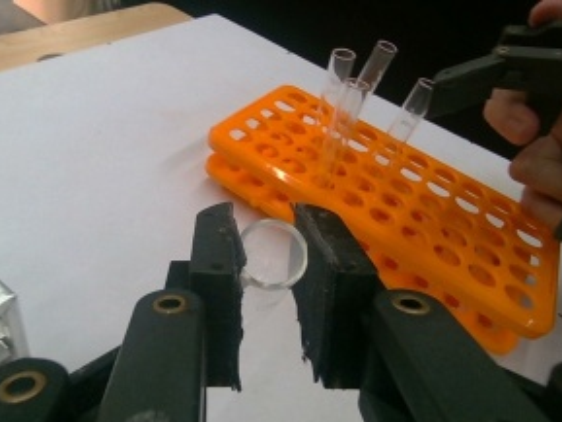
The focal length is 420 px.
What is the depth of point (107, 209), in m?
0.29
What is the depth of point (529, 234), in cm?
29.9
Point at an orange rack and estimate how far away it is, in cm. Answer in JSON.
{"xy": [454, 246], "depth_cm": 26.7}
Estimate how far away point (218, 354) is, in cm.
8.4
